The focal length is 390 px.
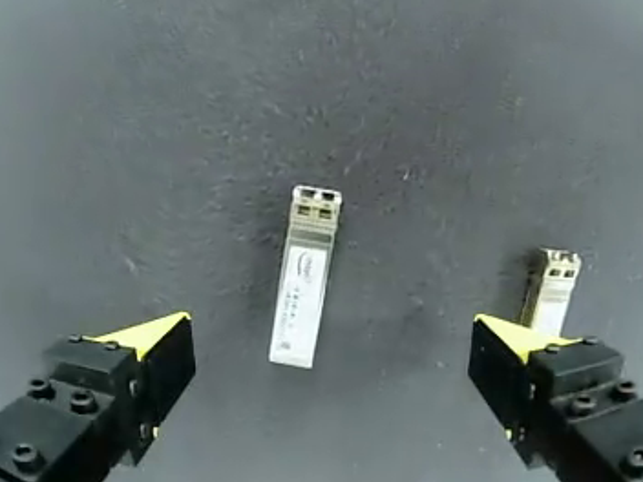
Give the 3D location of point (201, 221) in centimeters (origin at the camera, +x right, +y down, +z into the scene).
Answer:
(-3.7, -0.5, 11.6)

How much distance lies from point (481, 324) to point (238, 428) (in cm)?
8.8

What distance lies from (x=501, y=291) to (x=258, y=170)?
0.087m

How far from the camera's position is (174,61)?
112 millimetres

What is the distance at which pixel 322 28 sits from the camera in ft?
0.359

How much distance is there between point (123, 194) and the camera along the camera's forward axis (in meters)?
0.116

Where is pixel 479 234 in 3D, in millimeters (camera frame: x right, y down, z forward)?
(50, -1, 114)

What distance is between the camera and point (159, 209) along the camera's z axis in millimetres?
116

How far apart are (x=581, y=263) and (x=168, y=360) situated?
0.442 ft

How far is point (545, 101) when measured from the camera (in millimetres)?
109

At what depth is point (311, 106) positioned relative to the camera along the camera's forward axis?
0.112m

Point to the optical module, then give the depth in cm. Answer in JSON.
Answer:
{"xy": [304, 302], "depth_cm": 11.3}

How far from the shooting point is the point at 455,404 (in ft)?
0.392

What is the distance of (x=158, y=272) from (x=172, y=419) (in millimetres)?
56

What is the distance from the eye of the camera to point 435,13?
108 millimetres
